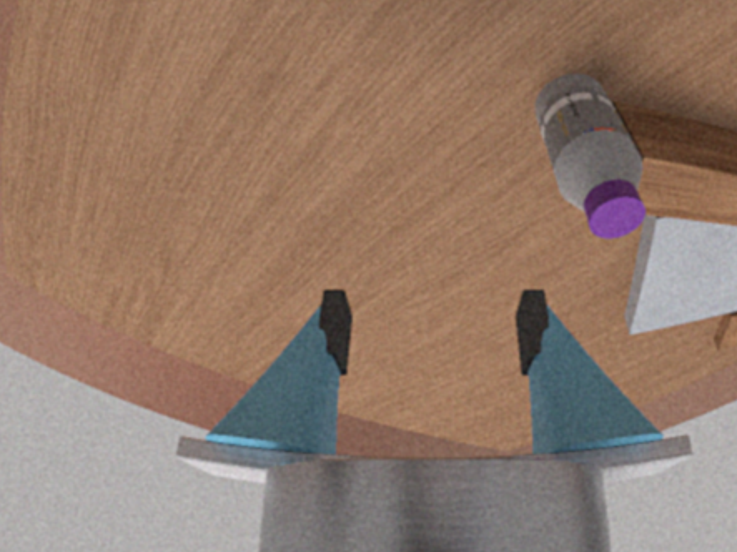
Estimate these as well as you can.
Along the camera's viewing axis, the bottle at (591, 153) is 20 cm out.
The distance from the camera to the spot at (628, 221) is 20 cm.
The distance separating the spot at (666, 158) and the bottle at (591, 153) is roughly 6 cm.
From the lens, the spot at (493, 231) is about 36 cm away.
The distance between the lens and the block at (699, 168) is 21 cm.
